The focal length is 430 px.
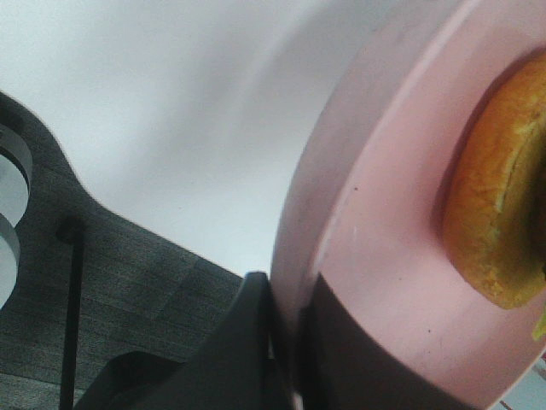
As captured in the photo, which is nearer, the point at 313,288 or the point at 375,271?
the point at 313,288

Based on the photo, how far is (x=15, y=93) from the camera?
0.17m

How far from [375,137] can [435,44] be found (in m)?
0.02

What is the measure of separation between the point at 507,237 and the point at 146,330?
4.105 ft

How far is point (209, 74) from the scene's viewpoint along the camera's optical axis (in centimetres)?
20.0

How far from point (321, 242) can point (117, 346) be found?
130.7cm

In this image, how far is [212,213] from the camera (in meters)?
0.23

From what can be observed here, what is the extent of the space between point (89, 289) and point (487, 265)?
3.705 ft

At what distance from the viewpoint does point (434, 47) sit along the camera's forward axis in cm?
7.4

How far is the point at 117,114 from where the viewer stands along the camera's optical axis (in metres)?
0.19

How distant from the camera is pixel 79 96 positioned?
182mm

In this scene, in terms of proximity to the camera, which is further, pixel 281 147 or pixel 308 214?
pixel 281 147

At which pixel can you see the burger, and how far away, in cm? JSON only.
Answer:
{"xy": [496, 213], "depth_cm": 14.5}

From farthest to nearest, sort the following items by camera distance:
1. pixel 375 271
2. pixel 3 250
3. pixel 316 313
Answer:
pixel 3 250 → pixel 375 271 → pixel 316 313

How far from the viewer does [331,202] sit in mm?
80

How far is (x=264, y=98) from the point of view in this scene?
0.710 ft

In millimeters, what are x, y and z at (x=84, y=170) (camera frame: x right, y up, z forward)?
(-87, 9, 196)

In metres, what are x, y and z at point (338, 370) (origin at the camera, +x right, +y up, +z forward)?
(0.011, -0.030, 0.071)
